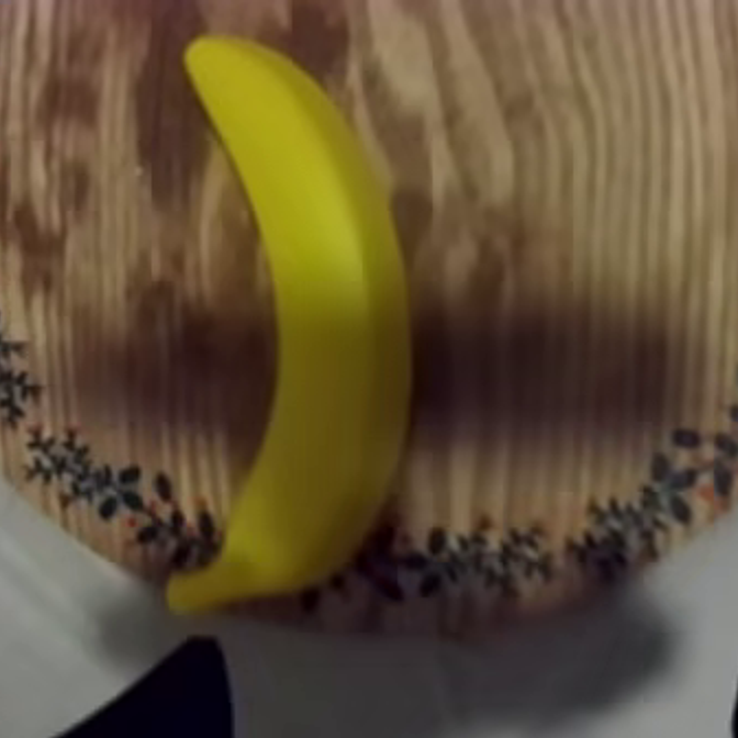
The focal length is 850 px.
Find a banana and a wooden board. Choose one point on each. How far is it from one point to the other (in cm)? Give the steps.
Banana: pixel (312, 330), depth ≈ 20.7 cm
Wooden board: pixel (609, 198), depth ≈ 21.8 cm
Offset in the image plane ≈ 8.4 cm
Depth offset = 21.8 − 20.7 = 1.1 cm
Total distance = √(offset in the image plane² + depth offset²) = √(8.4² + 1.1²) = 8.5 cm
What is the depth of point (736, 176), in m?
0.214
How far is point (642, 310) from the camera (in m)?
0.223
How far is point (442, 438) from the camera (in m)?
0.234
